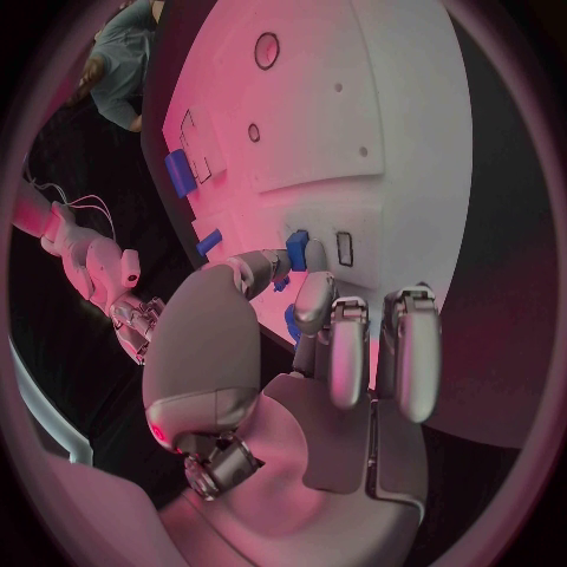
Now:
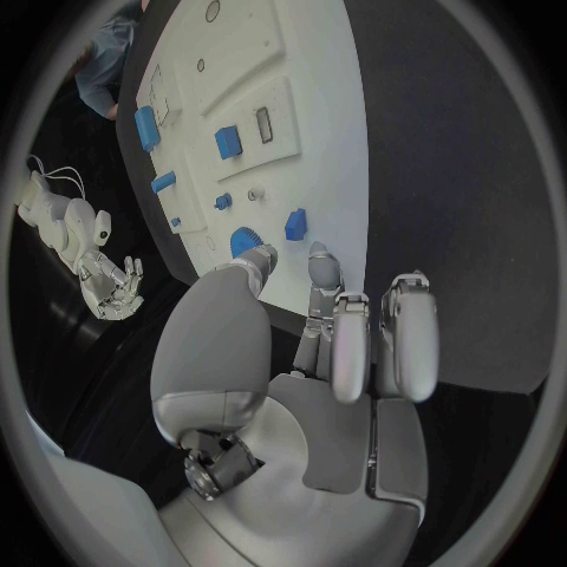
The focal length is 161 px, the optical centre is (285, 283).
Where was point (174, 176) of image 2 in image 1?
[220, 235]
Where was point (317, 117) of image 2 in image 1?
[404, 261]
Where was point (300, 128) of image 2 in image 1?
[384, 263]
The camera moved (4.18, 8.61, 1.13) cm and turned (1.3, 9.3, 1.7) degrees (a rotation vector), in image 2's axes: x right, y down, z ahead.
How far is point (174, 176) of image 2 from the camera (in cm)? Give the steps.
Match in image 1: (220, 235)
Lens distortion: too large to triangulate
Depth by eye ~ 19.3 cm
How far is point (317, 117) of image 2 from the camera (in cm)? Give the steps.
Match in image 1: (404, 261)
Lens distortion: too large to triangulate
Depth by eye ~ 9.3 cm
